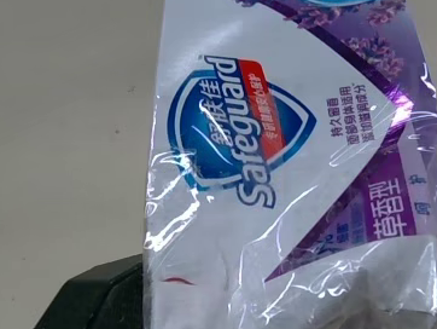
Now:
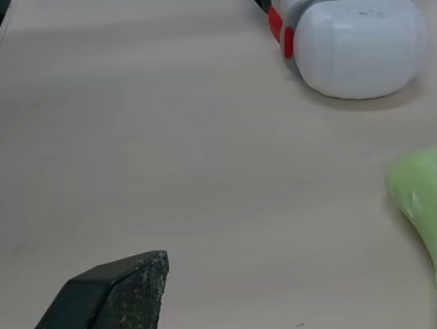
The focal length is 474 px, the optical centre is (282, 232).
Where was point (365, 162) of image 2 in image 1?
hidden
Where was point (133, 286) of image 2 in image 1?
on the gripper
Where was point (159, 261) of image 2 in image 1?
on the gripper
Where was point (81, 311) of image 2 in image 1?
on the gripper
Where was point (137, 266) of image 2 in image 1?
on the gripper
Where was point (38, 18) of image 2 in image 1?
out of view
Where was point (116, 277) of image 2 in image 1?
on the gripper
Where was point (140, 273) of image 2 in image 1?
on the gripper
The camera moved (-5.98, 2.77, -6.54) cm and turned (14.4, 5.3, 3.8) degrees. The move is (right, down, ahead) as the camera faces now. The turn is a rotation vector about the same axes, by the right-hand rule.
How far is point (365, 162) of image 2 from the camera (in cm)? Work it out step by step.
Match in image 1: hidden, so can't triangulate
Depth ≈ 21.3 cm
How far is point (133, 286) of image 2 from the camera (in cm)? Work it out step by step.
Match in image 1: it moves with the camera, so can't triangulate
Depth ≈ 8.2 cm
